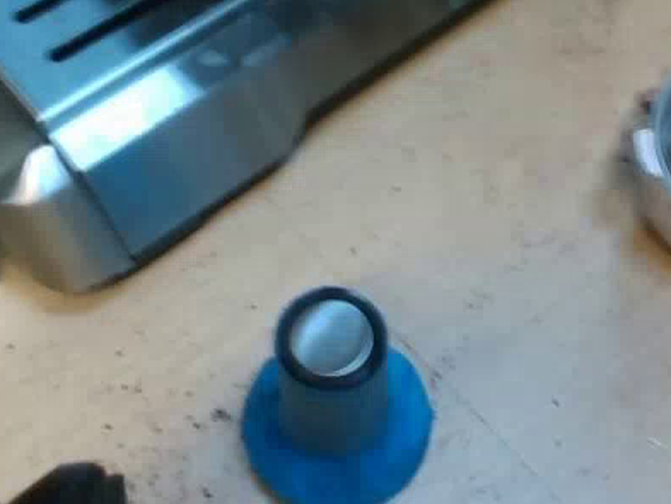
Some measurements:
Q: the depth at the espresso machine seen at (210, 16), in m?
A: about 0.277 m
Q: Please determine how far apart the blue tamper seen at (333, 409) and the wooden table seen at (552, 375) are. Give it in m.
A: about 0.089 m
Q: In this photo, does the blue tamper seen at (333, 409) lie less than 0.1 m from the point the shot was taken from? Reply YES or NO.
A: NO
